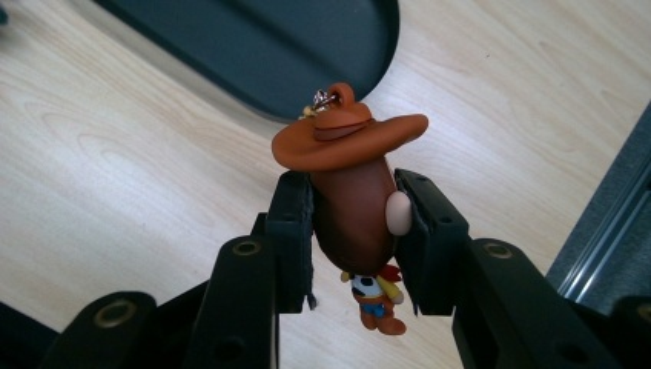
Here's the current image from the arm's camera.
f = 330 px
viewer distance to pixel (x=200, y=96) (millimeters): 269
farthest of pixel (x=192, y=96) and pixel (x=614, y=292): pixel (x=614, y=292)
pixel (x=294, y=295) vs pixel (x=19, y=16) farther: pixel (x=19, y=16)
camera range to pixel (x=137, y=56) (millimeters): 263
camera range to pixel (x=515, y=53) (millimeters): 297
